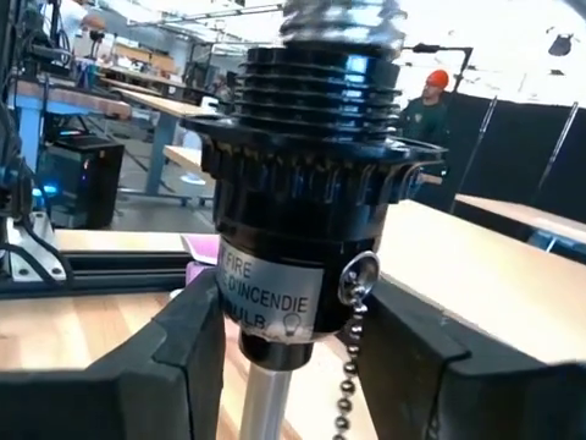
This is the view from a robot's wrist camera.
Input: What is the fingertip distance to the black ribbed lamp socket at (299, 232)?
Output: about 33 millimeters
